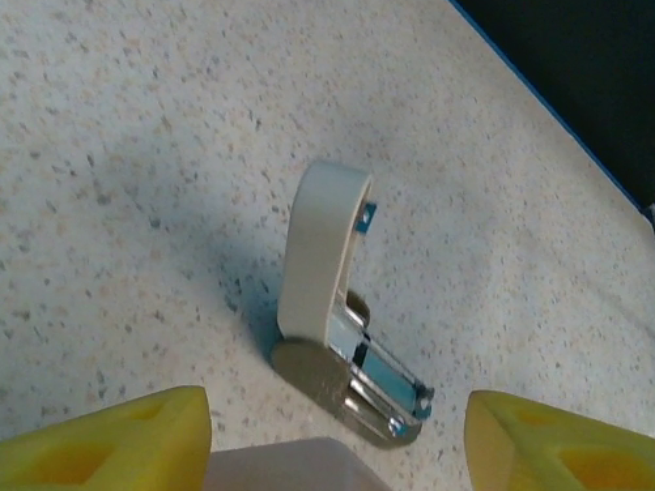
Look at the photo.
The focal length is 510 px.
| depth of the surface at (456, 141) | 32.9 cm |
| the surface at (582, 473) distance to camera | 7.1 cm |
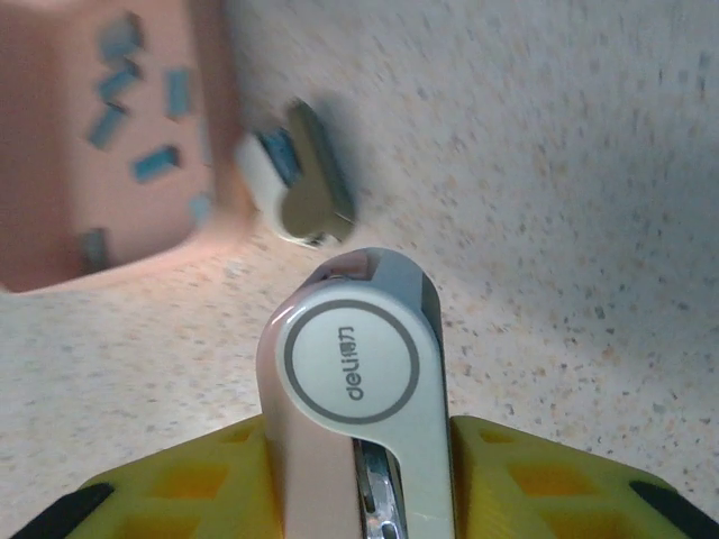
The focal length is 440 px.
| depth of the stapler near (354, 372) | 6.7 cm |
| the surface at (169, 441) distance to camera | 22.3 cm |
